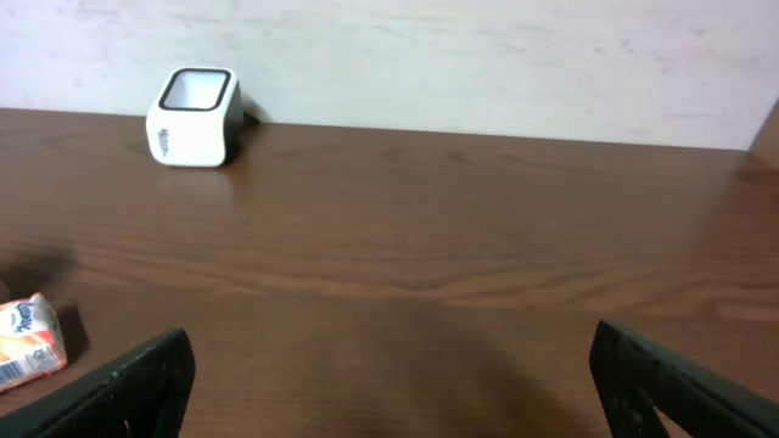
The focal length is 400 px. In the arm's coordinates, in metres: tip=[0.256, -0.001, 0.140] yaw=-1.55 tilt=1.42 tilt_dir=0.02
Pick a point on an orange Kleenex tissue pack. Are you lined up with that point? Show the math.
Orange Kleenex tissue pack: at (33, 358)
Where the gripper would land if lowered vertically: below the picture
Error right in the picture ≈ -0.209 m
Error up in the picture ≈ 0.087 m
Picture right, in the arm's axes = (cos(yaw), sin(yaw)) = (cos(-1.55), sin(-1.55)) = (0.021, -1.000)
Picture up, in the arm's axes = (-sin(yaw), cos(yaw)) = (1.000, 0.021)
Move = error right × picture right + error up × picture up = -0.209 × (0.021, -1.000) + 0.087 × (1.000, 0.021) = (0.083, 0.211) m
Goal = tip + move = (0.256, -0.001) + (0.083, 0.211) = (0.339, 0.210) m
Distance to move = √(0.083² + 0.211²) = 0.227 m
Lined up (within 0.02 m)? 0.227 ≥ 0.02, so no
